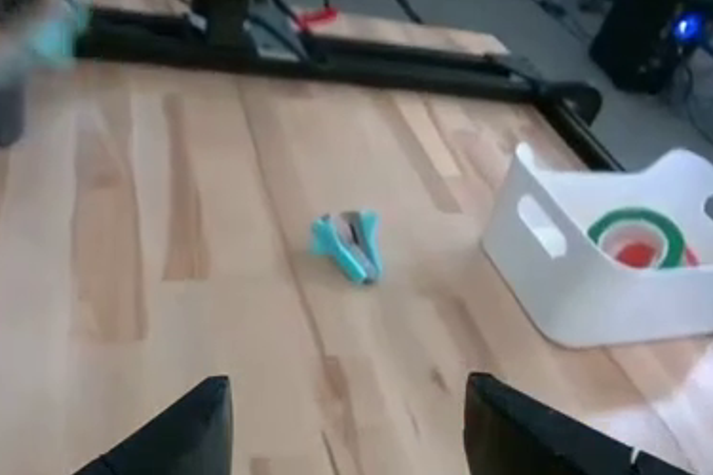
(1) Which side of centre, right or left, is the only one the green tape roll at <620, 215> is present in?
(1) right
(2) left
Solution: 1
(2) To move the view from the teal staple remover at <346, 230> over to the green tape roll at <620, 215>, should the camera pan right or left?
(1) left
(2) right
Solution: 2
